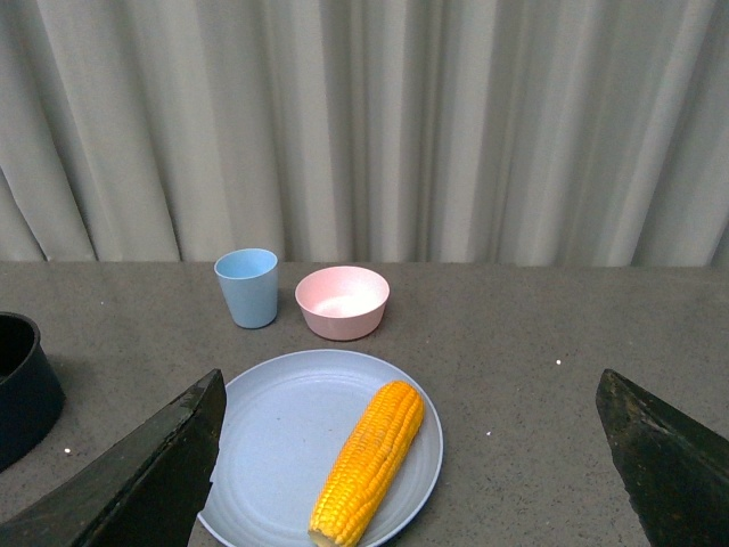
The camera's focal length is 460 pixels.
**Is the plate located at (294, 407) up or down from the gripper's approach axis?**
Move the gripper down.

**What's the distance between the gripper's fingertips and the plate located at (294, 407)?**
38.6 cm away.

